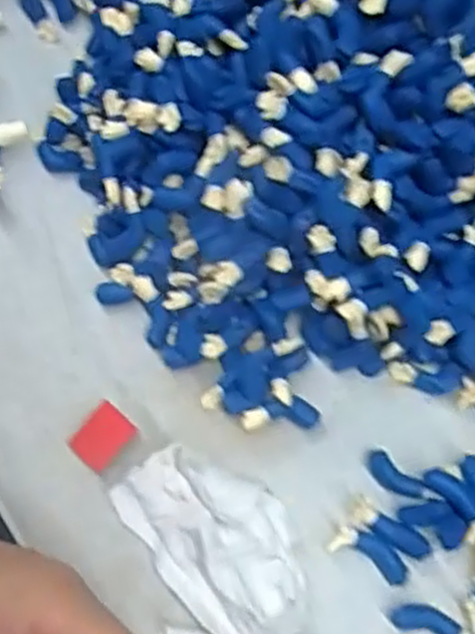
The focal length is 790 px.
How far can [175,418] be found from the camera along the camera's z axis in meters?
0.305

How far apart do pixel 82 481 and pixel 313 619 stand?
97mm

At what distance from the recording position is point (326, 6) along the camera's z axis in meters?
0.298

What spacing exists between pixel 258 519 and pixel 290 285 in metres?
0.091

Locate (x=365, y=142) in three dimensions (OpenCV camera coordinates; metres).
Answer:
(0.047, -0.064, 0.297)

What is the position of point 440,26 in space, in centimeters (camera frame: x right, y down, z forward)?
(7.3, -10.6, 29.7)

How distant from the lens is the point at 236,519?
0.274 metres

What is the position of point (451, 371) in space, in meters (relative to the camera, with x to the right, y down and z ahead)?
(0.082, 0.021, 0.314)

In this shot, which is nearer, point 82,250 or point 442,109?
point 442,109

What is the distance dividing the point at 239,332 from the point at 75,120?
0.115 metres

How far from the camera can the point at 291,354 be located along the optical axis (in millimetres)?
306

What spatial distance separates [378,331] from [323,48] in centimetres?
10.8

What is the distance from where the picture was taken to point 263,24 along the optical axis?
0.308 metres

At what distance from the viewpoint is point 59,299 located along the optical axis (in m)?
0.315

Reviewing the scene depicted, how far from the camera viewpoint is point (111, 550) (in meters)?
0.285

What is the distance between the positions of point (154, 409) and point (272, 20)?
0.157 metres

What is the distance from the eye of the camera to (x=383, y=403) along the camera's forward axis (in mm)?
312

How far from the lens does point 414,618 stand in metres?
0.280

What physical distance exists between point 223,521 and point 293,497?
0.120 ft
